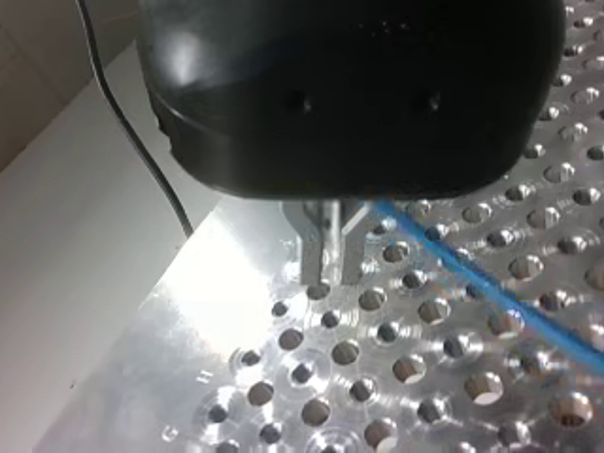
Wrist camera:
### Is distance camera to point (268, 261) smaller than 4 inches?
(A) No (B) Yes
(A) No

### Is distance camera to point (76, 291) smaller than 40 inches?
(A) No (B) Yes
(A) No

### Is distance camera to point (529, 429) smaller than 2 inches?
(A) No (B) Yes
(A) No

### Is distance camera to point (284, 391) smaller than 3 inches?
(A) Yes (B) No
(B) No

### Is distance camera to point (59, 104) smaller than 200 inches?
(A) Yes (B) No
(A) Yes

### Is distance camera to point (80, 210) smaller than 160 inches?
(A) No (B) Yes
(B) Yes

